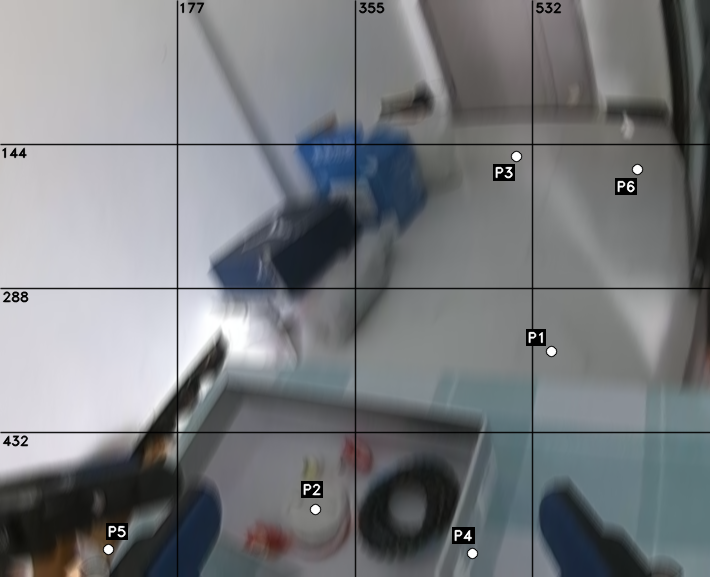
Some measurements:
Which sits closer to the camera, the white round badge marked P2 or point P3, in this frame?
Should be the white round badge marked P2.

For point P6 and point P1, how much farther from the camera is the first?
Just about 47.9 cm.

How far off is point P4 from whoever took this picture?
Depth: 17.8 cm.

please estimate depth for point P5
About 59.2 cm.

